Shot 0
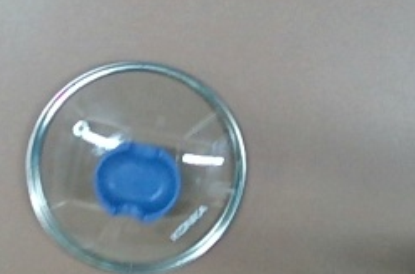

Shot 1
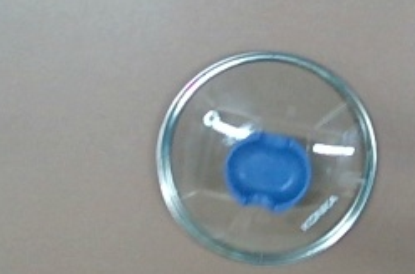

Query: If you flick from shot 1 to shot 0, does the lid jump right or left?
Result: left
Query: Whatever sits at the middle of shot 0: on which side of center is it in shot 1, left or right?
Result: right
